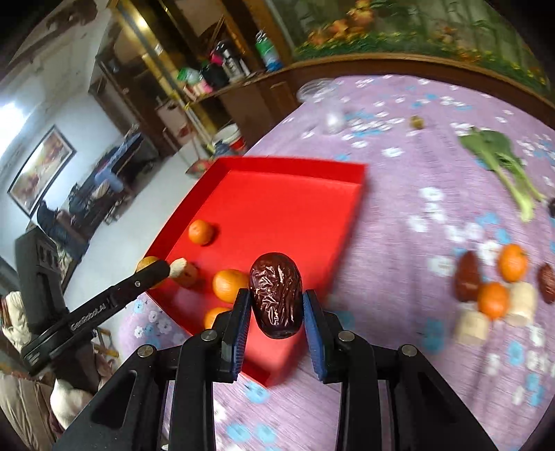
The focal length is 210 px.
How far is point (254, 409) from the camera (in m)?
0.143
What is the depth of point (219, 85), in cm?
129.6
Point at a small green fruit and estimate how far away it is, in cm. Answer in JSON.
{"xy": [416, 121], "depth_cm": 25.2}
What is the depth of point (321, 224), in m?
0.228
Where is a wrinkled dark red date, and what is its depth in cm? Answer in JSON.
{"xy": [276, 293], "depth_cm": 11.4}
